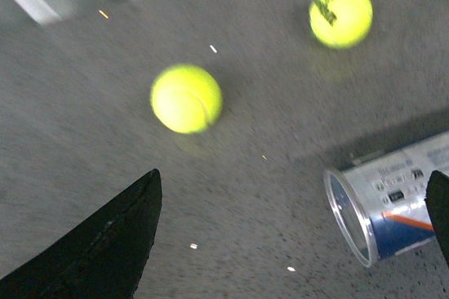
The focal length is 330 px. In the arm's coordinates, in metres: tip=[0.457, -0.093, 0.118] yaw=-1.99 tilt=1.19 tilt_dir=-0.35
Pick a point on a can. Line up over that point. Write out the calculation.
Can: at (376, 197)
Spot straight below the gripper: (305, 297)
Error right in the picture ≈ 0.054 m
Error up in the picture ≈ 0.048 m
Picture right, in the arm's axes = (cos(yaw), sin(yaw)) = (cos(-1.99), sin(-1.99)) = (-0.407, -0.913)
Picture up, in the arm's axes = (-sin(yaw), cos(yaw)) = (0.913, -0.407)
Move = error right × picture right + error up × picture up = 0.054 × (-0.407, -0.913) + 0.048 × (0.913, -0.407) = (0.022, -0.069) m
New position = tip + move = (0.457, -0.093) + (0.022, -0.069) = (0.479, -0.162) m
Length of the move = √(0.022² + (-0.069)²) = 0.072 m
Lined up already (within 0.02 m)? 0.072 ≥ 0.02, so no
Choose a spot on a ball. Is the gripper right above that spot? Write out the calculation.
Ball: at (185, 94)
Spot straight below the gripper: (305, 297)
Error right in the picture ≈ -0.099 m
Error up in the picture ≈ 0.158 m
Picture right, in the arm's axes = (cos(yaw), sin(yaw)) = (cos(-1.99), sin(-1.99)) = (-0.407, -0.913)
Picture up, in the arm's axes = (-sin(yaw), cos(yaw)) = (0.913, -0.407)
Move = error right × picture right + error up × picture up = -0.099 × (-0.407, -0.913) + 0.158 × (0.913, -0.407) = (0.185, 0.026) m
New position = tip + move = (0.457, -0.093) + (0.185, 0.026) = (0.642, -0.067) m
Length of the move = √(0.185² + 0.026²) = 0.187 m
Lined up (within 0.02 m)? 0.187 ≥ 0.02, so no
